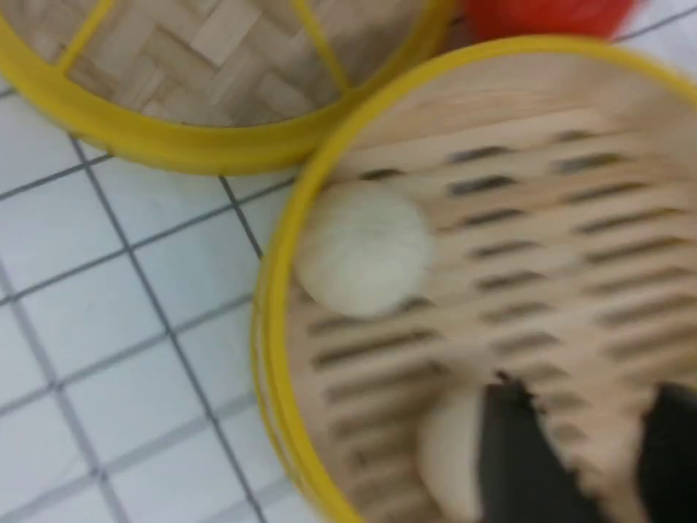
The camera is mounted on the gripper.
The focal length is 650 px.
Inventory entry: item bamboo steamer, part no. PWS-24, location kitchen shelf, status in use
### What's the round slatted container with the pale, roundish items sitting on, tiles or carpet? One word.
tiles

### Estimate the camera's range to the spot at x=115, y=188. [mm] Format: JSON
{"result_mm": 285}

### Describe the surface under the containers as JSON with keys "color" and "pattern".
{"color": "white", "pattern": "dark grid lines"}

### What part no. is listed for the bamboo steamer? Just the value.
PWS-24

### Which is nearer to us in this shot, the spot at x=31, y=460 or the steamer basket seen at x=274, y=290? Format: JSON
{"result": "steamer basket seen at x=274, y=290"}

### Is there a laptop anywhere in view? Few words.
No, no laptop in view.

